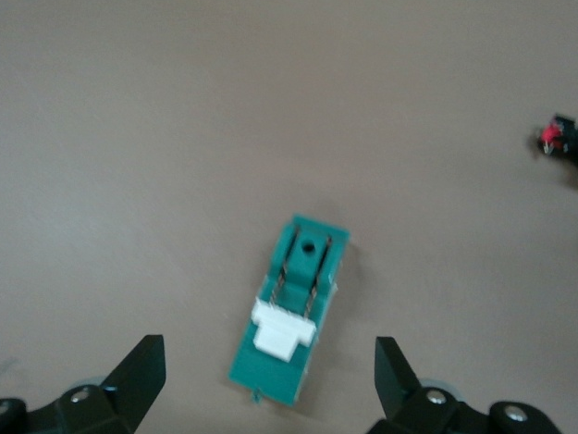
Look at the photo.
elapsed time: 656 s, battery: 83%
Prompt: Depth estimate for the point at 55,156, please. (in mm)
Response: Approximately 324 millimetres.

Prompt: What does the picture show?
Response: A teal plastic part with a white piece on it lies on a plain greyish surface, with black gripper fingers at the bottom edge.

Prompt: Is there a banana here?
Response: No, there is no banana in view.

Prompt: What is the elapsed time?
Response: The elapsed time is 656 s.

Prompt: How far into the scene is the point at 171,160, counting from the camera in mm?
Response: Approximately 316 millimetres.

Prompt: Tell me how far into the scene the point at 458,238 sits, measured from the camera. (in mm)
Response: Approximately 276 millimetres.

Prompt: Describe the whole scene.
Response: A teal rectangular plastic part with a white piece and thin metal strips lies on a plain beige-grey surface. Two black gripper fingers with silver screws reach in from the bottom corners. A small black and red object is partly visible at the right edge.

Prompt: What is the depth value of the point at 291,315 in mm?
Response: Approximately 216 millimetres.

